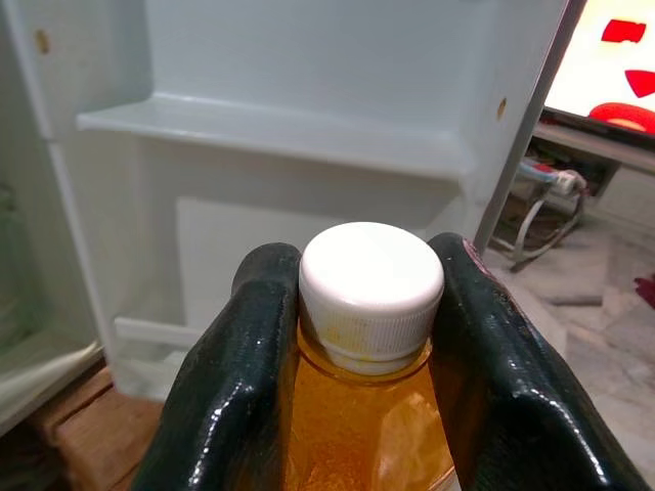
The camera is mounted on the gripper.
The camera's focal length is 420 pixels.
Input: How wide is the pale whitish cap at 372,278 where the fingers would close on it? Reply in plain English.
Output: I'd put it at 25 millimetres.
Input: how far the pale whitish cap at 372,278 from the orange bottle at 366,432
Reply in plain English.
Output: It comes to 37 millimetres.
